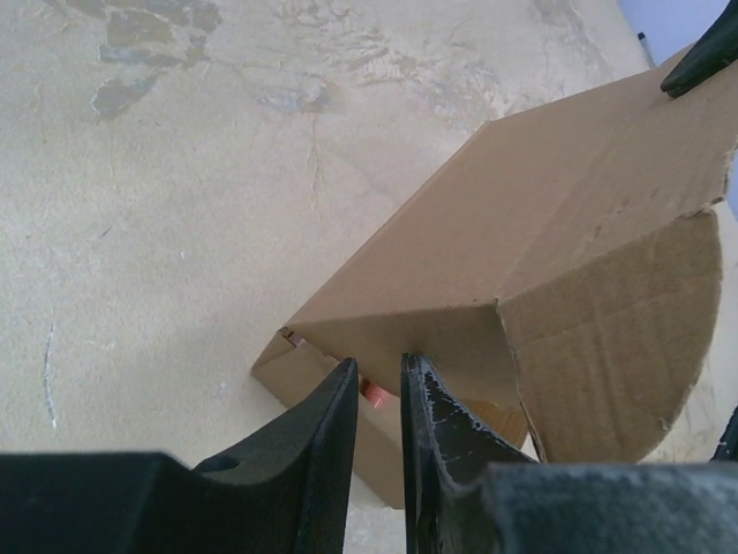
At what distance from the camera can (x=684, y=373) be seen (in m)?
0.072

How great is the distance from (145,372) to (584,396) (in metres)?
0.167

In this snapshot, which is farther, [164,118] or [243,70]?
[243,70]

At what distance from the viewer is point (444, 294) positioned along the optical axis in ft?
0.409

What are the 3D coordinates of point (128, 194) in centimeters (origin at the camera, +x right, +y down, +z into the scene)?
(-9.9, -3.4, 21.4)

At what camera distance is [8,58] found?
0.683 feet

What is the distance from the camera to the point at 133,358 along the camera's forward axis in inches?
7.68

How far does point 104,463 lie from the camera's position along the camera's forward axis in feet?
0.114

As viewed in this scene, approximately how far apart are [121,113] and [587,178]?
0.641 feet

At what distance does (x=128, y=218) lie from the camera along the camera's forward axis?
211mm

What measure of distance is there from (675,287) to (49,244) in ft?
0.676

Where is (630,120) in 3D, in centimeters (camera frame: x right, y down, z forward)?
(8.2, -4.9, 14.8)

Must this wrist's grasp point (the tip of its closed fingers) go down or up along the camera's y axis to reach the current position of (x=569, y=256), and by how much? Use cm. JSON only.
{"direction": "up", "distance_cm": 2.9}

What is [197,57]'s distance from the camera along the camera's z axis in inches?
9.91

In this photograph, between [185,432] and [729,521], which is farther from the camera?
[185,432]

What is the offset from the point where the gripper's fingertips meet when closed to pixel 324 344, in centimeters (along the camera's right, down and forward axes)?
(-2.1, -0.2, 3.0)

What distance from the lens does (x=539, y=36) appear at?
0.434 meters

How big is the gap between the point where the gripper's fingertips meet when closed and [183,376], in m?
0.095

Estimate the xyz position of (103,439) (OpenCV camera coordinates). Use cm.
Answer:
(-9.4, 5.7, 18.2)

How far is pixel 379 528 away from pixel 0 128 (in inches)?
8.75

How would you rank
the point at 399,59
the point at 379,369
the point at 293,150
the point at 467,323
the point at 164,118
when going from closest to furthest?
the point at 467,323
the point at 379,369
the point at 164,118
the point at 293,150
the point at 399,59

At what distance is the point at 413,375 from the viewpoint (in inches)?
4.78

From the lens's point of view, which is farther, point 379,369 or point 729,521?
point 379,369

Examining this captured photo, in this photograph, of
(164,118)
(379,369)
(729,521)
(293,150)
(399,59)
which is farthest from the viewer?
(399,59)

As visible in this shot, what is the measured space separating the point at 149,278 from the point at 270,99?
4.56 inches

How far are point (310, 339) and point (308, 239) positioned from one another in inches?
3.15

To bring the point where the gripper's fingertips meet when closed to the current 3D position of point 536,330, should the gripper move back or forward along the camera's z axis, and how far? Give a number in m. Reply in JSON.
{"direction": "back", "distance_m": 0.056}
